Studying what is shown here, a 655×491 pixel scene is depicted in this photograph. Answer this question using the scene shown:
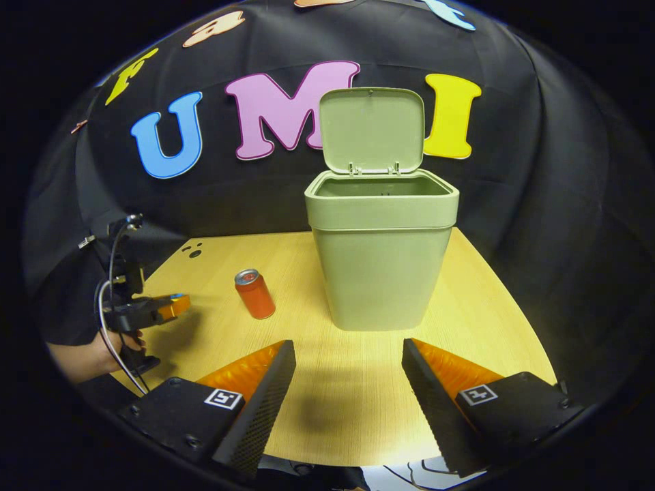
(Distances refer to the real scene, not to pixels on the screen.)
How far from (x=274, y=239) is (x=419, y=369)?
2.387 ft

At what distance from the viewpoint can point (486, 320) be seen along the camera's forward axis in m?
0.347

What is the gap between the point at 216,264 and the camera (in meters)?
0.676

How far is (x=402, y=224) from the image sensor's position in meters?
0.246

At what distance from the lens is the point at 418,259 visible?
0.906 ft

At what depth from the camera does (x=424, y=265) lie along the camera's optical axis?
28.1cm

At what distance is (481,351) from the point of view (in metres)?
0.288

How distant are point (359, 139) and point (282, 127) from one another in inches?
9.98

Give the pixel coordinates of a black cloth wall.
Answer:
(542, 204)

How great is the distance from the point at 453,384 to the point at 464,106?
642mm

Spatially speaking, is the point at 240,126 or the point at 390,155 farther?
the point at 240,126

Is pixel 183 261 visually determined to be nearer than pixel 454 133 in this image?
No

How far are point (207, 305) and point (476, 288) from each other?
68.7cm

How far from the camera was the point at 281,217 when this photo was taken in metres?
0.720

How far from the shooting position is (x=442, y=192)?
267mm

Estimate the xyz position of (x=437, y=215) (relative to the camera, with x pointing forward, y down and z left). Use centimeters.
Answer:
(23.4, -4.1, -12.9)

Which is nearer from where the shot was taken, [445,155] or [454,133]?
[454,133]

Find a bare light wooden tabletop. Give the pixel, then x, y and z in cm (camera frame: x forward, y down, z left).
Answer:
(351, 382), at (29.7, 25.7, -3.6)

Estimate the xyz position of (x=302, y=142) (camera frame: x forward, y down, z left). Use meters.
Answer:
(0.516, -0.305, 0.070)
